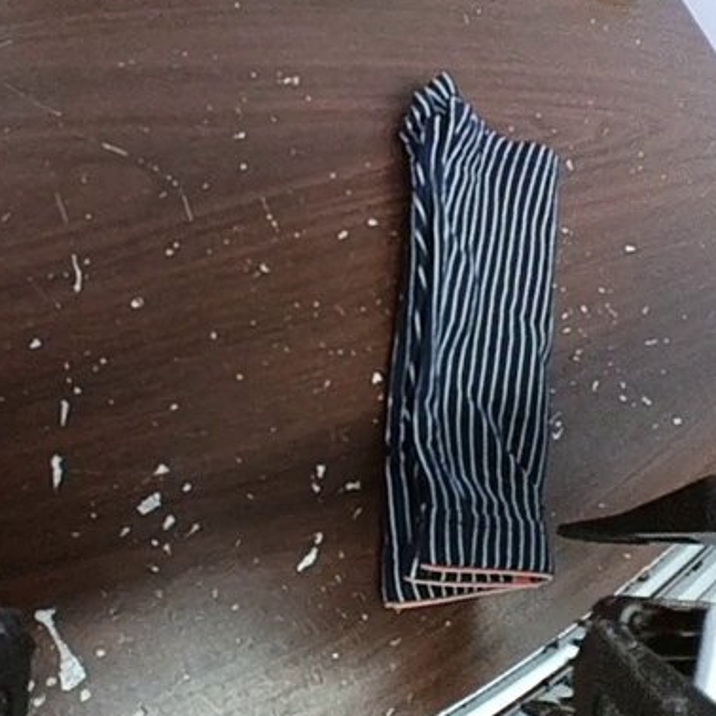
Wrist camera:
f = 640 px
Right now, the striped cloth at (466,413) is 21.1 centimeters from the gripper tips.
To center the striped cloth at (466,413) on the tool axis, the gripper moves 7.5 centimeters to the right and 6.7 centimeters down.
